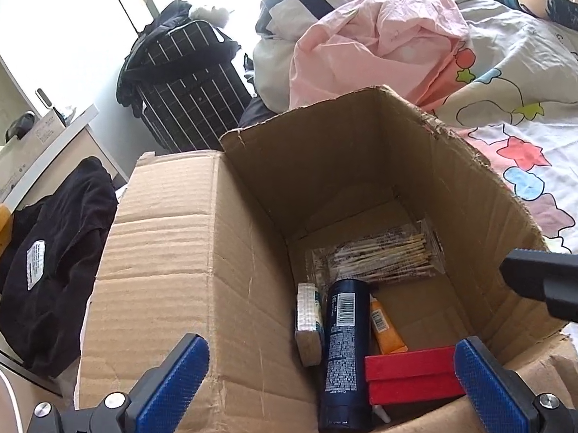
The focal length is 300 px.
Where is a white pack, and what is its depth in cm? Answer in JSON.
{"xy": [307, 323], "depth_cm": 23.1}
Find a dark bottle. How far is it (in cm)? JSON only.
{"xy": [346, 357], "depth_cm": 22.5}
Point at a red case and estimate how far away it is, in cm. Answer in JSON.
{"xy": [411, 376], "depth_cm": 18.0}
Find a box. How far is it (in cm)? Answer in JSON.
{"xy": [168, 260], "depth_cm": 16.0}
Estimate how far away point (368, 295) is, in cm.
27.1
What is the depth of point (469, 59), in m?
0.41
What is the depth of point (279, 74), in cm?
53.7
